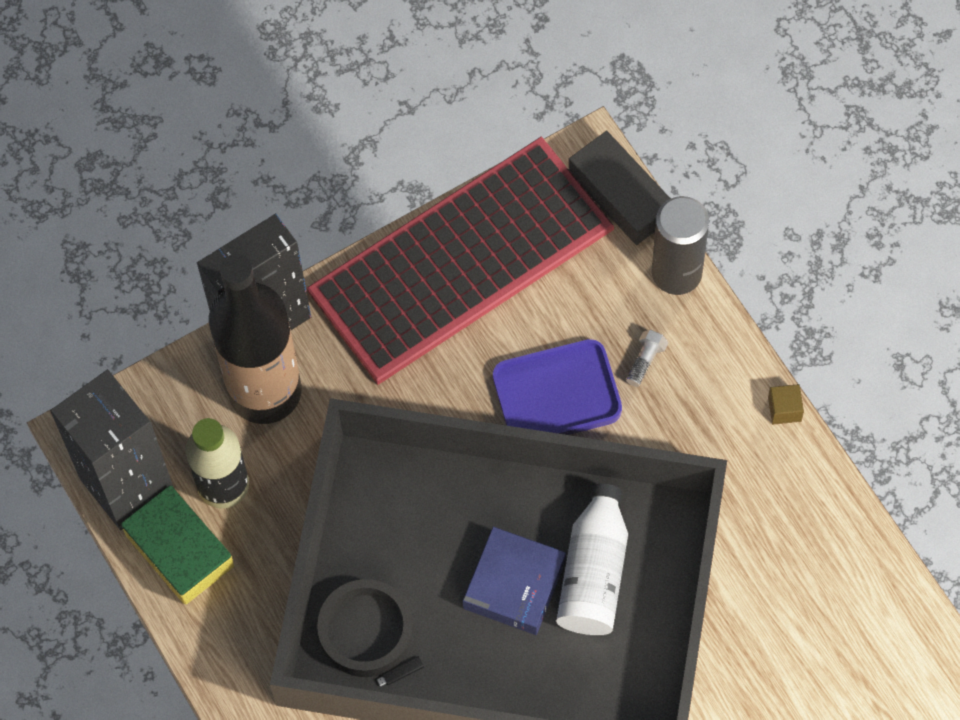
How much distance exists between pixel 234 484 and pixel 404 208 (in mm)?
1165

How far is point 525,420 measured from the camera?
2896 millimetres

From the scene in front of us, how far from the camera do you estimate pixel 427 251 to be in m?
2.956

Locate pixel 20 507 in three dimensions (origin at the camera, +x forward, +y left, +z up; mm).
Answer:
(3772, 611, -196)

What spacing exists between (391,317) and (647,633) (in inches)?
16.69

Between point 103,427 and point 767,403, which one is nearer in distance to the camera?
point 103,427

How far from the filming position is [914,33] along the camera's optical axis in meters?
4.020

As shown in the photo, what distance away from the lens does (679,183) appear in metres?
3.937

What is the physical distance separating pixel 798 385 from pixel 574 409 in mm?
229

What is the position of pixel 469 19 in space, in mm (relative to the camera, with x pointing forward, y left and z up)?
(4043, 15, 485)

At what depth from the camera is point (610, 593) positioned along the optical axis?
9.102ft

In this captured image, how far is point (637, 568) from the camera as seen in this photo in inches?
111.53

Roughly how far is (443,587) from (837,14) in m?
1.505

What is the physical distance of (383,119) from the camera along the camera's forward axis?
13.072 ft

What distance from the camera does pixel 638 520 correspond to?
9.358 ft

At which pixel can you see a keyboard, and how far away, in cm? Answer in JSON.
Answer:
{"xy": [459, 259], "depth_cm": 295.2}

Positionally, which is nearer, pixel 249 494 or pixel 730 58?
pixel 249 494

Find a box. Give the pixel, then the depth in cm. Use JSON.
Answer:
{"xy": [112, 447], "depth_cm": 268.9}

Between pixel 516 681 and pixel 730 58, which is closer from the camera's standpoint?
pixel 516 681
